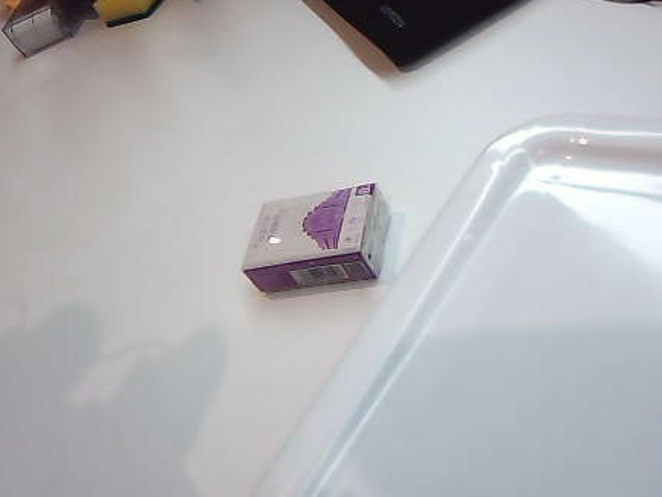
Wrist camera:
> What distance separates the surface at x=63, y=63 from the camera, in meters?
0.845m
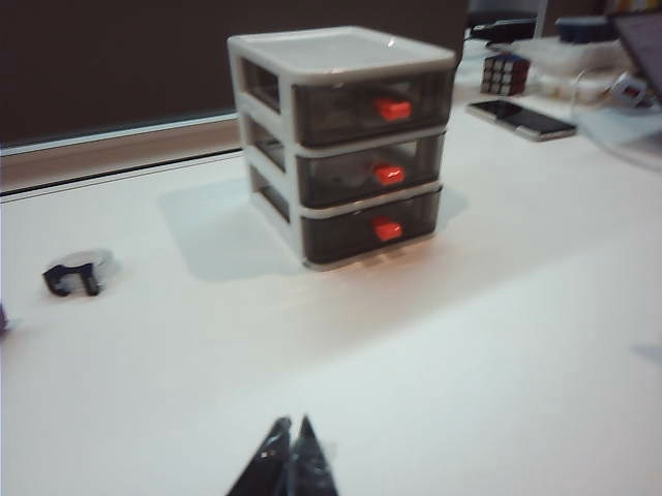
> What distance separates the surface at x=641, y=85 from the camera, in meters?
0.721m
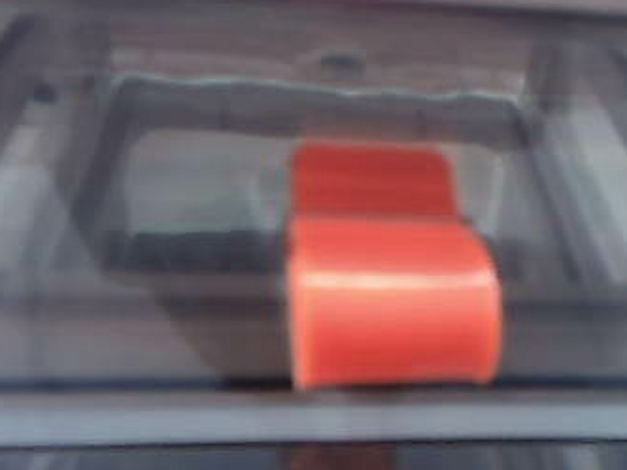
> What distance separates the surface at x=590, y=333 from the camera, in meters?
0.084m
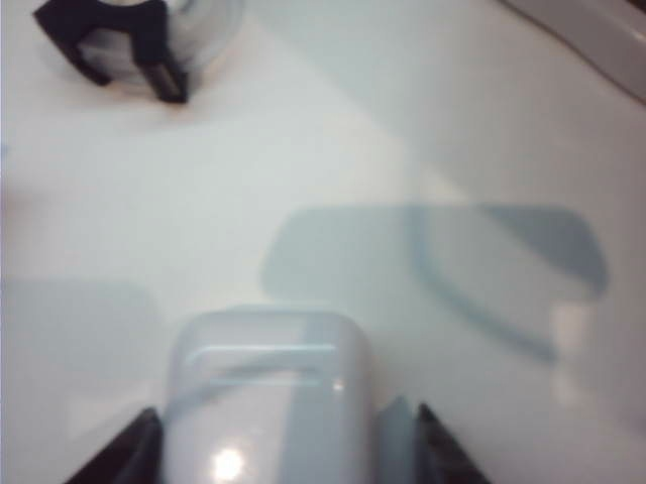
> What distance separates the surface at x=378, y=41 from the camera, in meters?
0.128m
